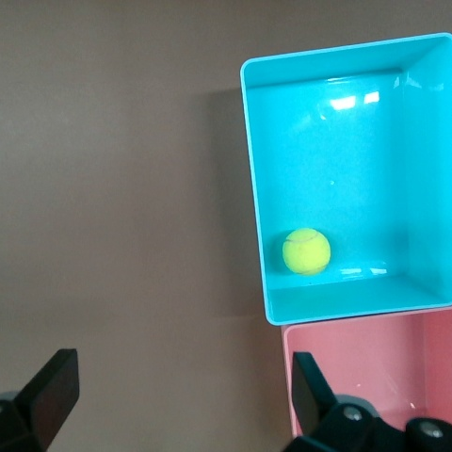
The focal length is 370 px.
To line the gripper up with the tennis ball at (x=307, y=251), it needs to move 14.2 centimeters right.
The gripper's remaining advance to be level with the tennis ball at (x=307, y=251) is 32.8 centimeters.
